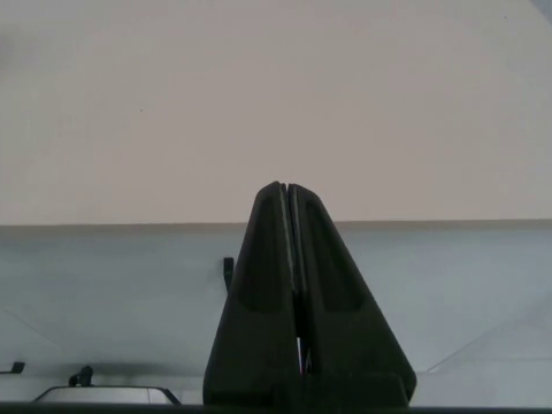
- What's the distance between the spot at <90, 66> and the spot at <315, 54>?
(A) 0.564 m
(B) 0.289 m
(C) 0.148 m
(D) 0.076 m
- (B)
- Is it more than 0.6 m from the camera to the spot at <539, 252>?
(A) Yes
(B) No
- (B)
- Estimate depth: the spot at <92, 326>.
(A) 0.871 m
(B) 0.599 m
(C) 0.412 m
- (B)
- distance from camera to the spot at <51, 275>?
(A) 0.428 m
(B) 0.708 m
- (A)
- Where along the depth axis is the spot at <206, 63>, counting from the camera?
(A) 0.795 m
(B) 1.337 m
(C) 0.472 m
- (C)
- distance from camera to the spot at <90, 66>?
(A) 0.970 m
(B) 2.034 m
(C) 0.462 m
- (C)
